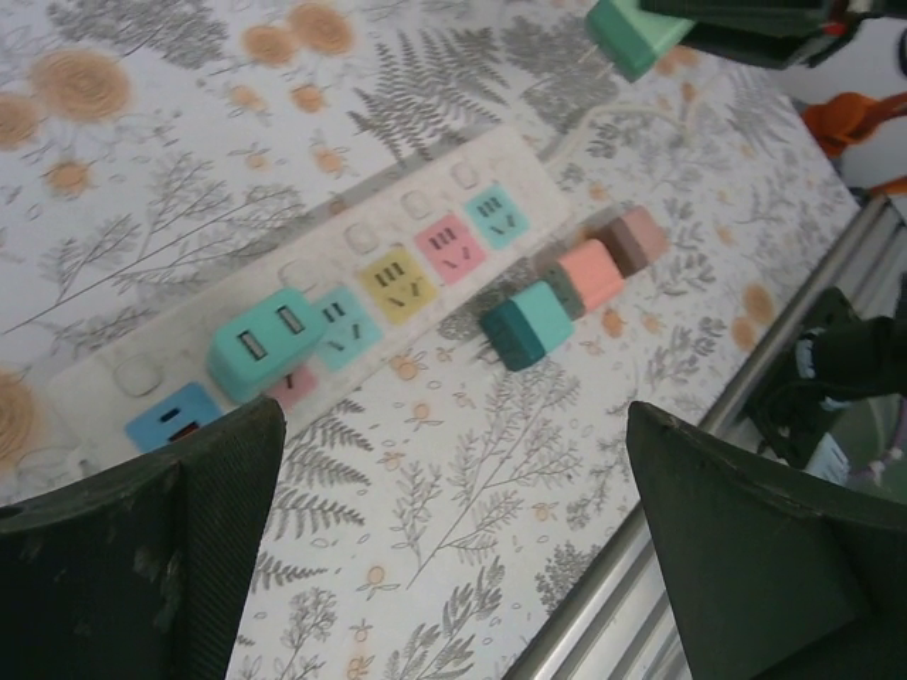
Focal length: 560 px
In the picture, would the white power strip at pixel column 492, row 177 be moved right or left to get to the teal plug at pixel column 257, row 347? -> left
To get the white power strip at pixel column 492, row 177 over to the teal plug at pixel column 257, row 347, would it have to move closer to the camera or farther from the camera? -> closer
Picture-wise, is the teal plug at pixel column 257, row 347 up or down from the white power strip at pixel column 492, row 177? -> down
